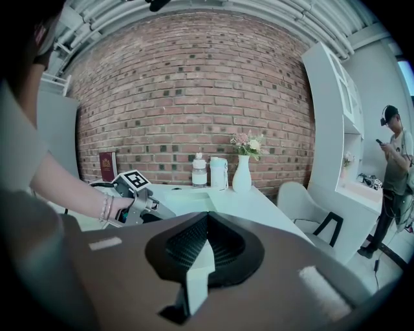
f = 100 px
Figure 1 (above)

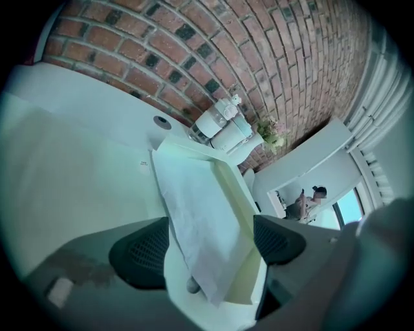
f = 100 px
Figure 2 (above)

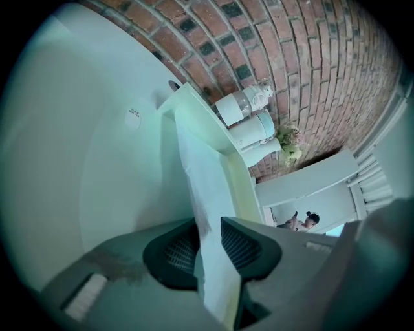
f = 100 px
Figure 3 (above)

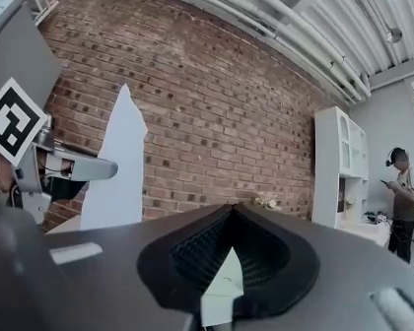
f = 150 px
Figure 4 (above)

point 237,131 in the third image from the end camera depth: 0.32m
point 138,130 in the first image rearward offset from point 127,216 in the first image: 0.38m
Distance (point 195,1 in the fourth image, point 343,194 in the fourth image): 2.63m
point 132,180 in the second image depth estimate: 0.12m
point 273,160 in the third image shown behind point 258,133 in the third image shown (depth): 0.41m
